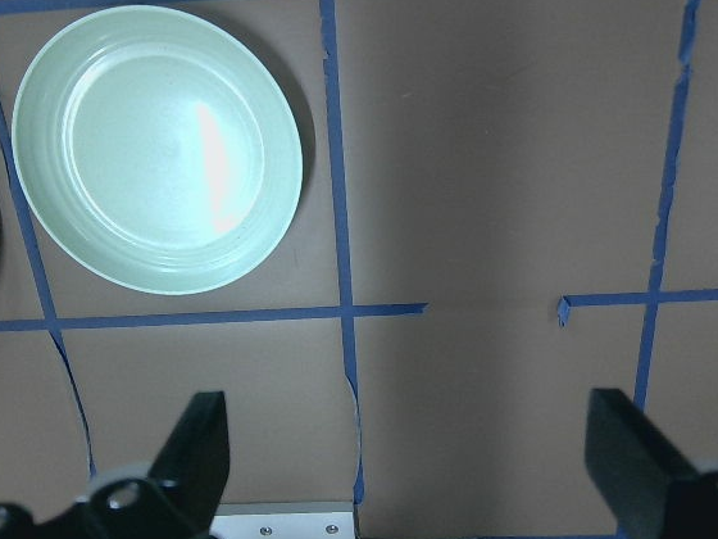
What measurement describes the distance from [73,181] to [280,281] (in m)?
0.165

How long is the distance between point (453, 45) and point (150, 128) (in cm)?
21.6

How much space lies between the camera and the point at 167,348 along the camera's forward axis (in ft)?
1.612

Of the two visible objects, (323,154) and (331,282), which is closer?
(323,154)

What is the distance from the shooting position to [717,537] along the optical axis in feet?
0.284

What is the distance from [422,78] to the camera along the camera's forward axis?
0.407 m

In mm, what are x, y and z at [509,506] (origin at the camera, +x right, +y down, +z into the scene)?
(136, 214, 545)

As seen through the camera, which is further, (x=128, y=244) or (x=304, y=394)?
(x=304, y=394)

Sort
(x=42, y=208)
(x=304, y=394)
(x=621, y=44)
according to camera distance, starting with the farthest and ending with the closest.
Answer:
1. (x=304, y=394)
2. (x=42, y=208)
3. (x=621, y=44)

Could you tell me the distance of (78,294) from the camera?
0.475 m

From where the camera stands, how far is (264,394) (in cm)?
50.6

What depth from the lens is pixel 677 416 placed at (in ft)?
1.656

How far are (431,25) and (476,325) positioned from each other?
0.745ft

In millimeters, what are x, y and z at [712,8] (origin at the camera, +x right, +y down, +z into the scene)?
(231, -171, 386)

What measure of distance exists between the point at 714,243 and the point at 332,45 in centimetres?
31.6

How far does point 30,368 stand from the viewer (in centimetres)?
50.2

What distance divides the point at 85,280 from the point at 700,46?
475mm

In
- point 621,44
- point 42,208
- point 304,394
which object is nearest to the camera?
point 621,44

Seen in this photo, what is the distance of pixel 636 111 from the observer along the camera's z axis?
411mm

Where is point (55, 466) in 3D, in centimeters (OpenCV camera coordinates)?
(-27.2, 17.6, 54.1)

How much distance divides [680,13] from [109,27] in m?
0.371

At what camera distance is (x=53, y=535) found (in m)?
0.098
